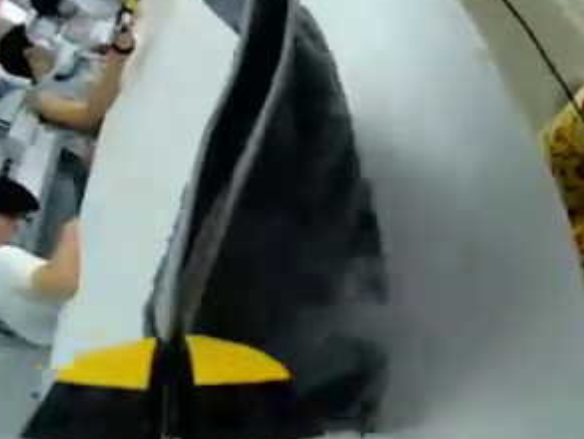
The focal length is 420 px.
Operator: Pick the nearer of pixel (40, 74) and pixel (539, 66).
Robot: pixel (539, 66)
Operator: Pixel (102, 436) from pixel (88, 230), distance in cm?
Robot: about 135.4 cm
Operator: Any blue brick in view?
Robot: no
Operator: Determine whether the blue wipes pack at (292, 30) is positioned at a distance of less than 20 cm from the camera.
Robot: I can't answer that: there isn't a blue wipes pack in the photo.
